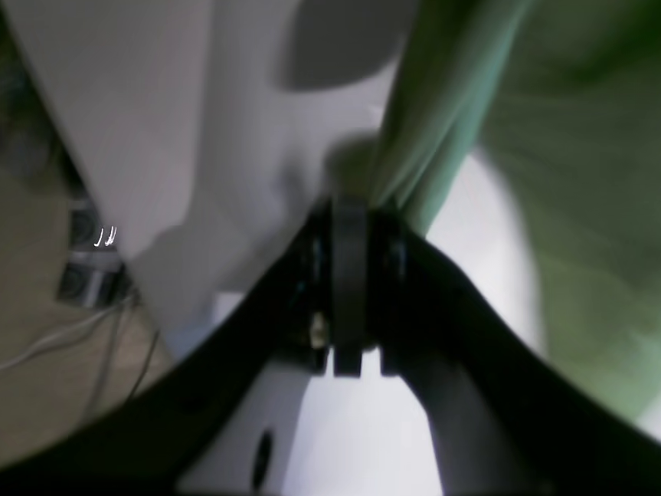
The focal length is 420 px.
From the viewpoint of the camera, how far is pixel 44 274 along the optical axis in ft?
3.29

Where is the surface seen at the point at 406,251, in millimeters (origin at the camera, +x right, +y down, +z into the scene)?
(17, 1, 93)

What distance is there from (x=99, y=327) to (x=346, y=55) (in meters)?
0.92

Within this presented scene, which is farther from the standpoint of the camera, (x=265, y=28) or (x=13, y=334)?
(x=13, y=334)

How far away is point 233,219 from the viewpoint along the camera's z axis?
323 mm

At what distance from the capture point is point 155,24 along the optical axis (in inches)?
12.85

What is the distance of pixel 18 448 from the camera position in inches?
38.70

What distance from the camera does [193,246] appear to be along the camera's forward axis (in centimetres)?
31.9

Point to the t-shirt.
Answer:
(600, 171)

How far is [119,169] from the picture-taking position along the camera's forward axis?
0.32 meters

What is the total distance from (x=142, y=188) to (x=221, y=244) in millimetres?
70

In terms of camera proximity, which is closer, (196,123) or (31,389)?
(196,123)

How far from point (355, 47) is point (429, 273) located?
299mm

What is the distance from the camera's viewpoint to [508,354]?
6.4cm

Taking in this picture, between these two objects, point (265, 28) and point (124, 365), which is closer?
point (265, 28)

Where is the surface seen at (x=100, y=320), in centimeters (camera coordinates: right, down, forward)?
(-52.4, 16.8, 100.4)

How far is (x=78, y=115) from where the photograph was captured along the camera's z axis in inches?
12.67

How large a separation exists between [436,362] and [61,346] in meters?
1.13
